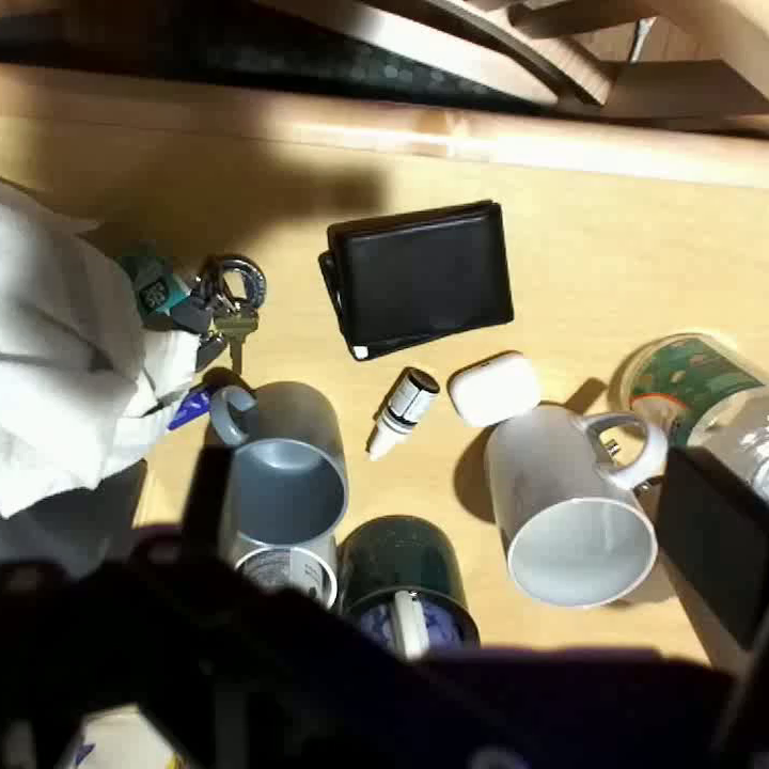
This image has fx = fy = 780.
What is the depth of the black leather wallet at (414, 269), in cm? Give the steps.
Real span ≈ 8.6 cm
Opposite edges: (406, 214), (426, 341)
Span in pixels = √((426 − 406)² + (341 − 214)²) = 129 px
Depth = focal length × real span / span in pixels = 780 × 8.6 / 129 = 52.0 cm
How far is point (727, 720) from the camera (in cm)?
7.5
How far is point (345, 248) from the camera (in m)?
0.49
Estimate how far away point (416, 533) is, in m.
0.61
